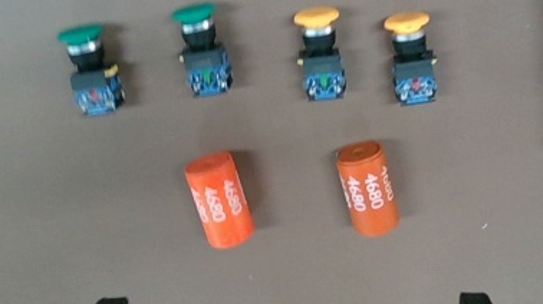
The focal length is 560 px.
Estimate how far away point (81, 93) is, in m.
0.492
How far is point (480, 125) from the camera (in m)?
0.533
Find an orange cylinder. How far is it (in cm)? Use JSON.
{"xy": [211, 177], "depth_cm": 50.5}
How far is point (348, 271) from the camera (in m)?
0.584
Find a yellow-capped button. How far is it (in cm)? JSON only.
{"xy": [311, 19], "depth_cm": 47.0}
